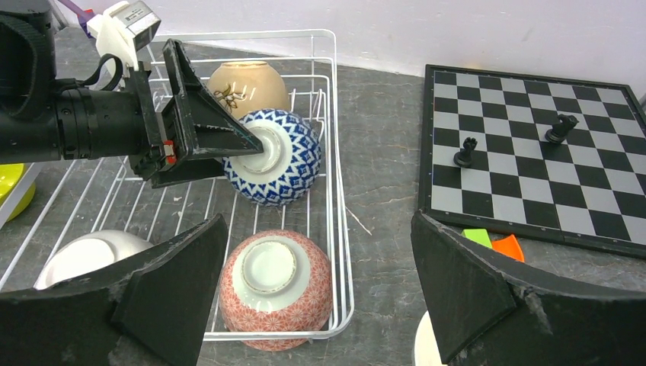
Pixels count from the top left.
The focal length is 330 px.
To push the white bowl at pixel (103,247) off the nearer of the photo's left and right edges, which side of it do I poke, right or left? right
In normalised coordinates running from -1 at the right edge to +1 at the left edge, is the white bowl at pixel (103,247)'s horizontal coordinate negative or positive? positive
